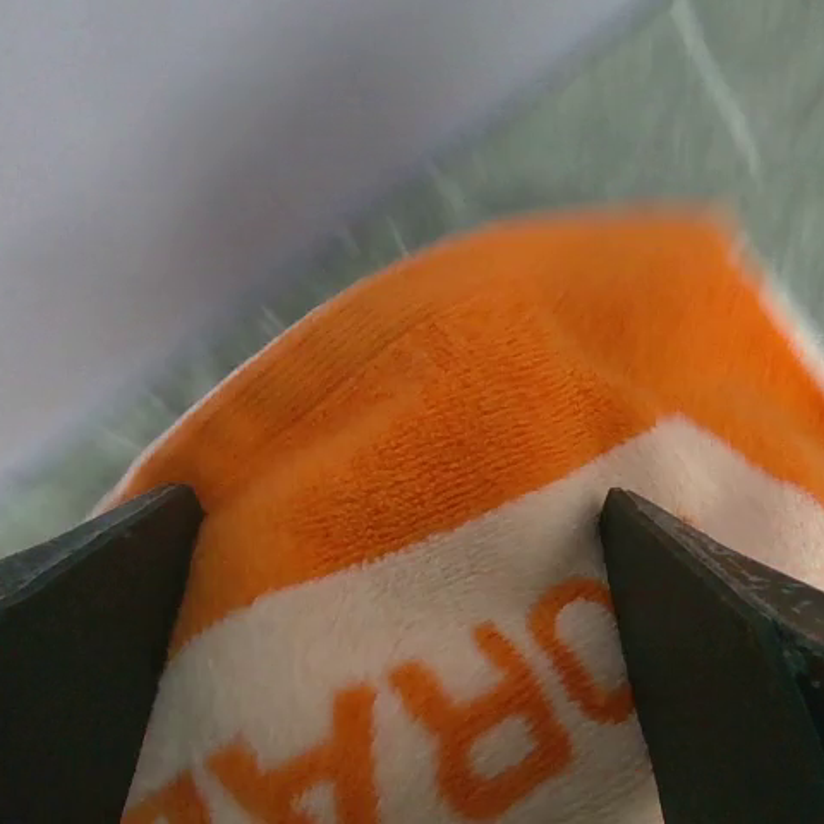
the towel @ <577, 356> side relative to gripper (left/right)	Right
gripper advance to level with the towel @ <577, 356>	2.1 cm
